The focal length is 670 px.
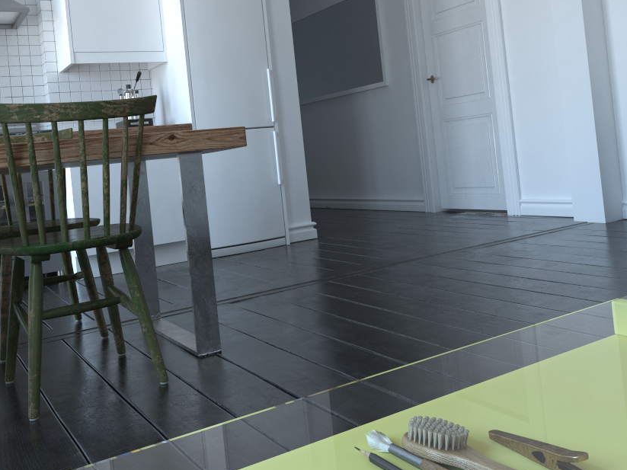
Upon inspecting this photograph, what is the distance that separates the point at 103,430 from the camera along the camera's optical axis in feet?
5.51

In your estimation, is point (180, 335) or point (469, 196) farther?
point (469, 196)

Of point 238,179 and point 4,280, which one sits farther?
point 238,179

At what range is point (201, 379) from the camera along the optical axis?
1.99 meters

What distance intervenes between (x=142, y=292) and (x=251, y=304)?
98cm

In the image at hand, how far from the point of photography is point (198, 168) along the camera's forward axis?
2162 mm

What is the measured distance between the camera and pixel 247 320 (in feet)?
8.63

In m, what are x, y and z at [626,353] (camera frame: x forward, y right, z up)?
(7.63, 3.39, -1.26)

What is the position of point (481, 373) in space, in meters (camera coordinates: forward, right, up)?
(7.57, 1.80, -1.47)

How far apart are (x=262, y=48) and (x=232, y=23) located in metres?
0.27

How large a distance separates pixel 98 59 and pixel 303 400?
4.71m

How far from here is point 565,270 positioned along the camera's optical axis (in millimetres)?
2952

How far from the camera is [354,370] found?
193cm

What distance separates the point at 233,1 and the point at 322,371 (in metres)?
3.08

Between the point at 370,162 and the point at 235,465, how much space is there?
13.4ft

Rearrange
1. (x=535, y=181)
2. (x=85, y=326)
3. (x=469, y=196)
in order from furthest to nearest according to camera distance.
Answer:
(x=469, y=196) → (x=535, y=181) → (x=85, y=326)

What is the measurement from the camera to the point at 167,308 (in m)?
2.95

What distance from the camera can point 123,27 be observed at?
14.0 feet

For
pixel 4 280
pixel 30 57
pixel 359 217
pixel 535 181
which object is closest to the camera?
pixel 4 280

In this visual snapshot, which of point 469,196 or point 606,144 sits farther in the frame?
point 469,196

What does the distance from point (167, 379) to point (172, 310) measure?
950 mm

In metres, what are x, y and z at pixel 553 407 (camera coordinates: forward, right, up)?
(8.51, 2.87, -2.05)

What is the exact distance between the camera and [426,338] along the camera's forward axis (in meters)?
2.17
